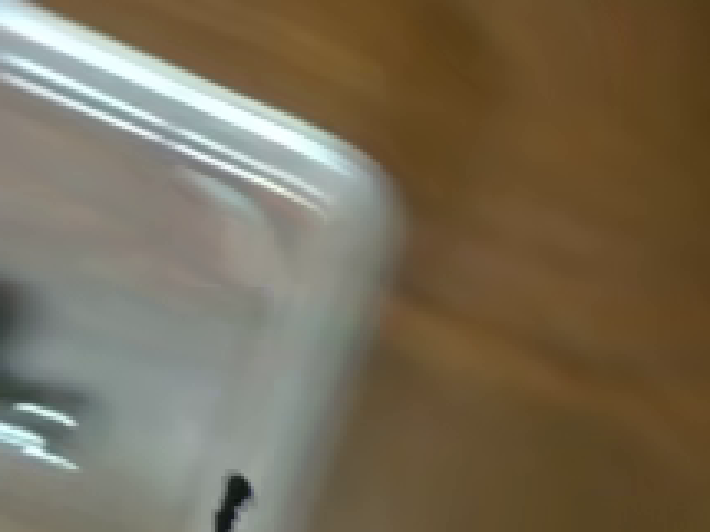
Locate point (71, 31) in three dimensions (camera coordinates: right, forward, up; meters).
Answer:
(-0.084, 0.351, 0.072)

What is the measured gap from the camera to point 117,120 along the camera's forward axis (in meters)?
0.352

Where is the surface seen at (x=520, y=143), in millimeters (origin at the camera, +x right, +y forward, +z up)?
(56, 358, 41)

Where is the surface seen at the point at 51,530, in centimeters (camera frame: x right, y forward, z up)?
(-9.0, 35.5, -8.1)

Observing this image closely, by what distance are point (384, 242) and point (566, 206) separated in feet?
0.205

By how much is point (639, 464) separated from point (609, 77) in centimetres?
13.4

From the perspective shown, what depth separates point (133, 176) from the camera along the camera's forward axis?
1.158 ft

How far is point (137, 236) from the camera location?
0.353 metres

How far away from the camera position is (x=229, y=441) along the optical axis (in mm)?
357

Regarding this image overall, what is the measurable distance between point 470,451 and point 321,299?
71mm

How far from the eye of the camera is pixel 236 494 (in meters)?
0.357

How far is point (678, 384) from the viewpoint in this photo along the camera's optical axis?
1.189ft

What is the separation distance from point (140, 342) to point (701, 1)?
21.9cm

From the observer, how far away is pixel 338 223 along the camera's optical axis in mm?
356

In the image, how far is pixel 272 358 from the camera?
0.357m

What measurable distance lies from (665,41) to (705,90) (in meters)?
0.022

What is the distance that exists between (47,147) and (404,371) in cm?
13.0

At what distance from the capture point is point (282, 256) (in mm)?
356
